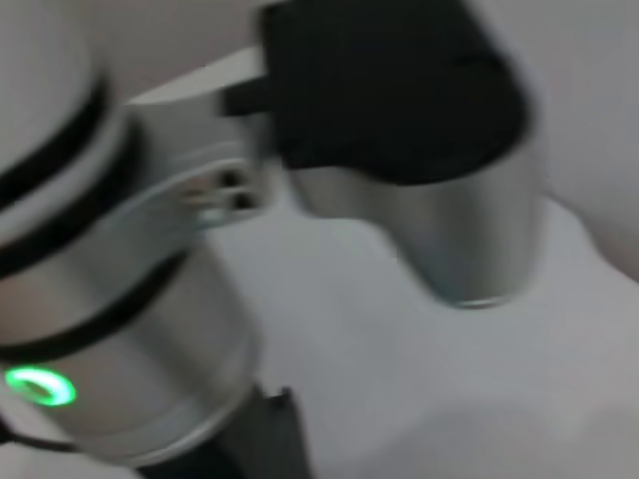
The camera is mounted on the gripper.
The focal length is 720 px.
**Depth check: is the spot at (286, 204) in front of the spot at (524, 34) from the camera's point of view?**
no

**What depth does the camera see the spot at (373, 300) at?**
0.510 metres

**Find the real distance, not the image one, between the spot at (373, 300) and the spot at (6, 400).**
0.254 metres

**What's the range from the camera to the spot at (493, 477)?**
0.414 metres

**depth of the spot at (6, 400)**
0.486 metres

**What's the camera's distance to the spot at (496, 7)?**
0.505 metres

